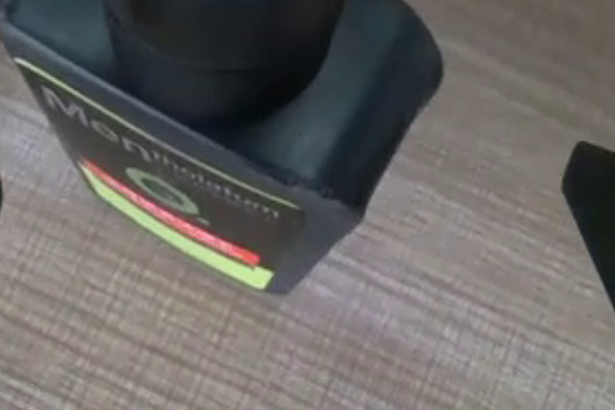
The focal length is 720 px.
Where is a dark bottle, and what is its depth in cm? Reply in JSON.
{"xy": [232, 67], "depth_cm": 9.3}
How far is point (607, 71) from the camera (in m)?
0.226
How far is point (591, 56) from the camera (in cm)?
22.7
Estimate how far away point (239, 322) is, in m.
0.199
